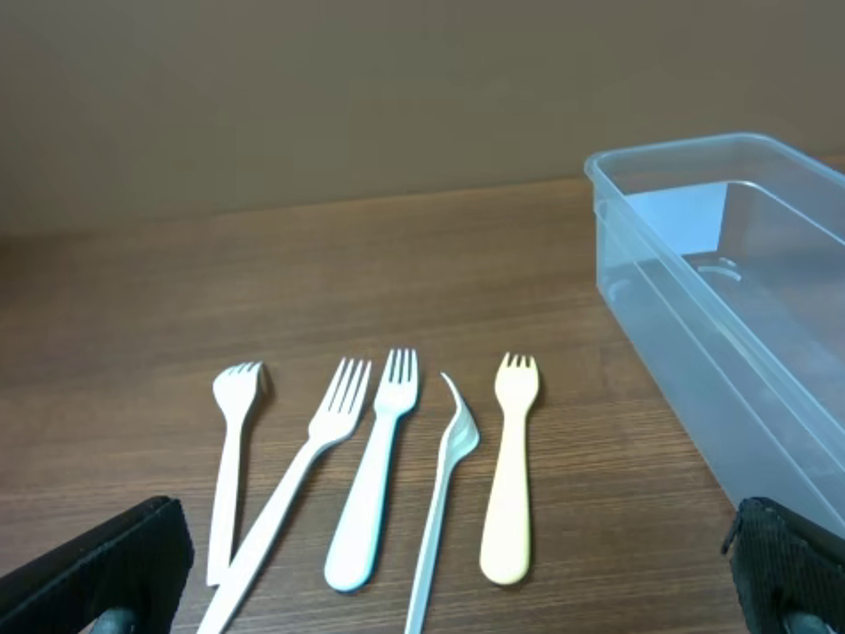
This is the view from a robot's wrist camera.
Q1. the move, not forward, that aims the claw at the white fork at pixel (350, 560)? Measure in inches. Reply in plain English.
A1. Slide 2.0 inches to the left and 5.7 inches down.

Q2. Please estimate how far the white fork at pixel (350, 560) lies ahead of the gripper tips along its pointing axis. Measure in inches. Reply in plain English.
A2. Roughly 4.7 inches ahead of the tips.

